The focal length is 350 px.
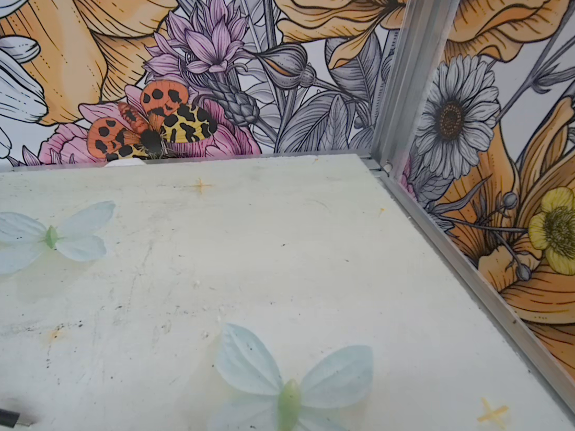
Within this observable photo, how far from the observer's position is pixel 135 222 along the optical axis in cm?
31.6

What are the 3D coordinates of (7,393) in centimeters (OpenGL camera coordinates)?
(-16.4, -9.7, -18.4)

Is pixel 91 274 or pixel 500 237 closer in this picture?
pixel 91 274

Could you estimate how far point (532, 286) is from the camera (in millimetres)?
328

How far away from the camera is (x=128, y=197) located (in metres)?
0.345

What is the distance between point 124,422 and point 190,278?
10.9cm

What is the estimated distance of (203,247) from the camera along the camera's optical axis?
29.9 centimetres

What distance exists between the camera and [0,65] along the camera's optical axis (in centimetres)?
35.0

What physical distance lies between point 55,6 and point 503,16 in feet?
1.365

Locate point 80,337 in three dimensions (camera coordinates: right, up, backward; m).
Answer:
(-0.139, -0.076, -0.218)

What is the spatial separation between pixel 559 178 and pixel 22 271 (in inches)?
17.11

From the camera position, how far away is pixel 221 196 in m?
0.362

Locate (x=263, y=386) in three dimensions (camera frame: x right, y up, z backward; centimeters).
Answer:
(-1.5, -10.0, -20.7)

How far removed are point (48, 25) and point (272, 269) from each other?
0.313 meters

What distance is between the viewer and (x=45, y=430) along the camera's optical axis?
0.561ft

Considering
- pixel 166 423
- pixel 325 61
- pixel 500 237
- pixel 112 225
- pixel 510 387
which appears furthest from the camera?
pixel 325 61

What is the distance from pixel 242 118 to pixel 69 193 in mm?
215

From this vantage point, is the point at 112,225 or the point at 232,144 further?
the point at 232,144

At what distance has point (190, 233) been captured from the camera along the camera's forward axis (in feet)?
1.023

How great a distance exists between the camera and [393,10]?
0.433m

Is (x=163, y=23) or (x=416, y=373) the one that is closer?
(x=416, y=373)

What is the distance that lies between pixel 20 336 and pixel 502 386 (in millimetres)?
317

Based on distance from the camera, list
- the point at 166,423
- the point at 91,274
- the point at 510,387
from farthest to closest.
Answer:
1. the point at 91,274
2. the point at 510,387
3. the point at 166,423
